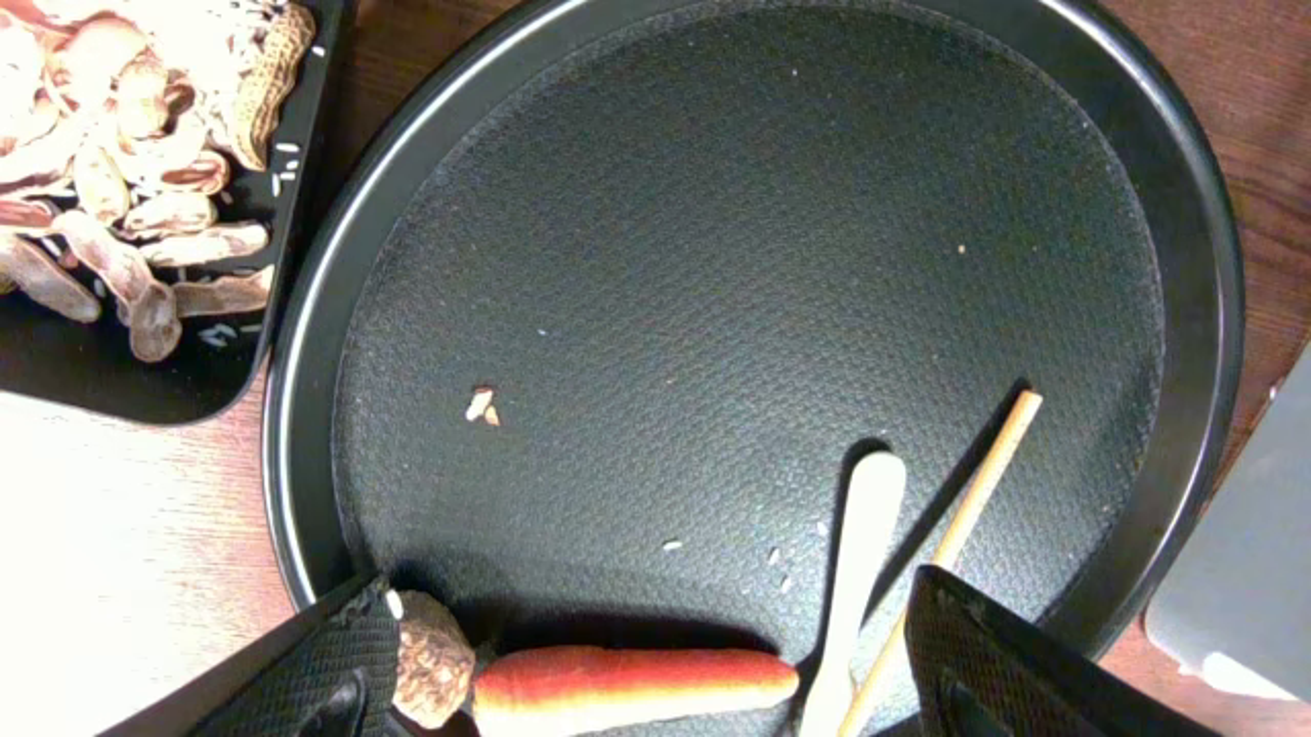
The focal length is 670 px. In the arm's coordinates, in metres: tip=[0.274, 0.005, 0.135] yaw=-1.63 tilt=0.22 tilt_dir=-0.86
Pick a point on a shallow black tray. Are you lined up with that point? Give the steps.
Shallow black tray: at (246, 351)
Going straight down, the gripper lands at: (592, 344)
Gap right in the picture: about -0.107 m
Gap up in the picture: about 0.005 m
Picture right, in the arm's axes = (cos(yaw), sin(yaw)) = (cos(-1.63), sin(-1.63)) = (-0.059, -0.998)
Picture up, in the arm's axes = (-sin(yaw), cos(yaw)) = (0.998, -0.059)
Move = gap right * picture right + gap up * picture up = -0.107 * (-0.059, -0.998) + 0.005 * (0.998, -0.059) = (0.011, 0.106) m
New position = tip + move = (0.274, 0.005) + (0.011, 0.106) = (0.285, 0.111) m
Distance to move = sqrt(0.011^2 + 0.106^2) = 0.107 m
Lined up (within 0.02 m)? 0.107 >= 0.02, so no
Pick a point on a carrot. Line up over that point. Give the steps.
Carrot: at (636, 678)
Going straight down, the gripper lands at: (592, 344)
Gap right in the picture: about 0.012 m
Gap up in the picture: about -0.125 m
Picture right, in the arm's axes = (cos(yaw), sin(yaw)) = (cos(-1.63), sin(-1.63)) = (-0.059, -0.998)
Picture up, in the arm's axes = (-sin(yaw), cos(yaw)) = (0.998, -0.059)
Move = gap right * picture right + gap up * picture up = 0.012 * (-0.059, -0.998) + (-0.125) * (0.998, -0.059) = (-0.125, -0.005) m
New position = tip + move = (0.274, 0.005) + (-0.125, -0.005) = (0.149, 0.000) m
Distance to move = sqrt((-0.125)^2 + (-0.005)^2) = 0.125 m
Lined up to begin with (within 0.02 m)? 0.125 >= 0.02, so no
